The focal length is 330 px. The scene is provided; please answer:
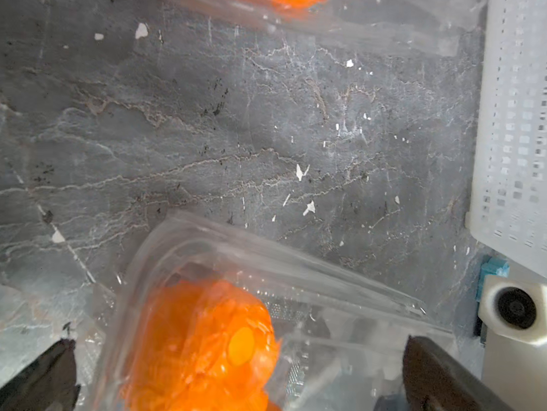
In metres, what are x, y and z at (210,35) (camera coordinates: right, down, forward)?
(-0.028, -0.070, 0.140)

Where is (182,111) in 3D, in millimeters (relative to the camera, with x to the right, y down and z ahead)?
(-40, -38, 138)

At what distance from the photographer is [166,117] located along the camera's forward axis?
13.4cm

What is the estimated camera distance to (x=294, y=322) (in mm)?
221

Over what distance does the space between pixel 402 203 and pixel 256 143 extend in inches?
6.76

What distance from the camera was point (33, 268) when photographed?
111 mm

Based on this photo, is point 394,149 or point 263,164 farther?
point 394,149

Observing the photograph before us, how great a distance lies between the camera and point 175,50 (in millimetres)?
130

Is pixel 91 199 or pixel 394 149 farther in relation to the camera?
pixel 394 149

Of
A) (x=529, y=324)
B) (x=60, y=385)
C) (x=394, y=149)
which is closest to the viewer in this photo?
(x=60, y=385)

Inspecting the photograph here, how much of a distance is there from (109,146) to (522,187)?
14.83 inches

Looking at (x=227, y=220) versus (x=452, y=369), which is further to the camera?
(x=227, y=220)

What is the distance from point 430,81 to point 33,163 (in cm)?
29.7

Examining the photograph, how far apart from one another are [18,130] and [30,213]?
0.086 ft

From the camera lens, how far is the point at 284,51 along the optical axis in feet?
0.564

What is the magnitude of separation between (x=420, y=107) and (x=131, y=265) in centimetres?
25.7

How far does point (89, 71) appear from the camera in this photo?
0.110 meters

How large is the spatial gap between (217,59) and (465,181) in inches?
13.40

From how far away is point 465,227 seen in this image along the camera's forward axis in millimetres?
414

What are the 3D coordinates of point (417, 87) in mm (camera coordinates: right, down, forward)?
(115, -91, 277)

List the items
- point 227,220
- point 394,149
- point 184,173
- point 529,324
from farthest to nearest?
point 394,149
point 529,324
point 227,220
point 184,173

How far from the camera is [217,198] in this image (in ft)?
0.526

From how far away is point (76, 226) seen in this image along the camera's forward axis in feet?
0.387
